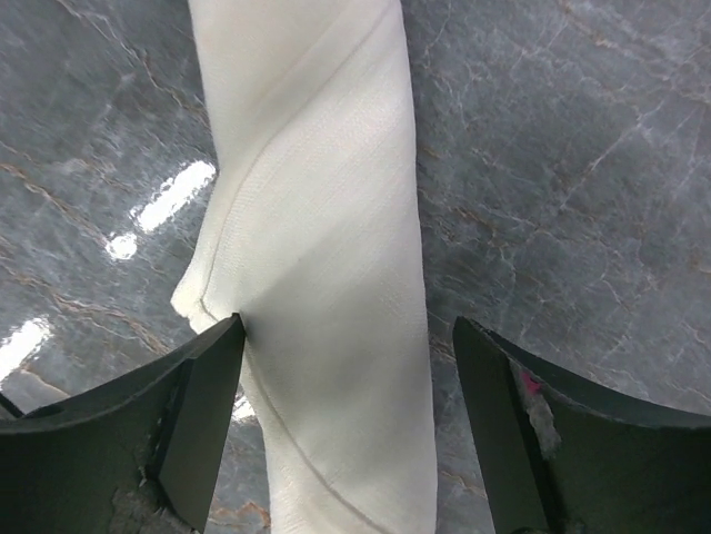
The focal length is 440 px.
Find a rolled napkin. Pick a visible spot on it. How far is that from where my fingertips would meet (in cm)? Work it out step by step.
Where the fingertips would meet: pixel (347, 329), depth ≈ 14.9 cm
Rolled napkin: pixel (323, 279), depth ≈ 14.1 cm
Ahead = object depth − fingertip depth = 14.1 − 14.9 = -0.8 cm
Right of the fingertips ≈ -0.8 cm
Down from the fingertips ≈ -1.7 cm
Total distance = √(ahead² + right² + down²) = √((-0.8)² + (-0.8)² + (-1.7)²) = 2.0 cm
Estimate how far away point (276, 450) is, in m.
0.155
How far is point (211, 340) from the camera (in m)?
0.120
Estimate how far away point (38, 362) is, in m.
0.166
